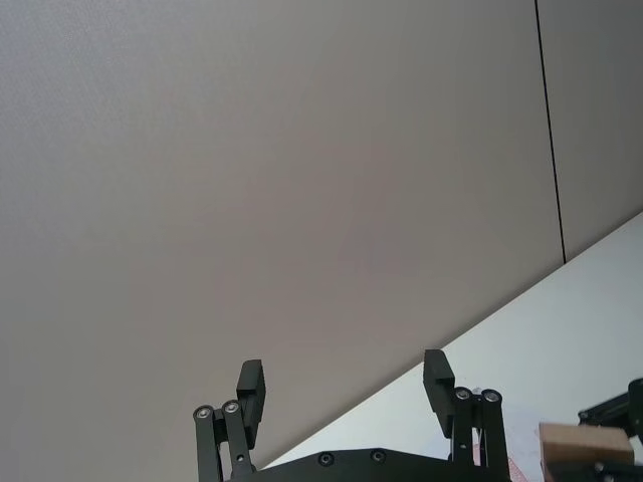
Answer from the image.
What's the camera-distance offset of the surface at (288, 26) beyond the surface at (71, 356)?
Roughly 4.5 cm
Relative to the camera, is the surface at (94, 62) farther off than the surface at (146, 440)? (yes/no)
No
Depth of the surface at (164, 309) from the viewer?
Roughly 30.4 cm
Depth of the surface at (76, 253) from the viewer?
Roughly 27.2 cm
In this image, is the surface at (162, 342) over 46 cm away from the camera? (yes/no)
No
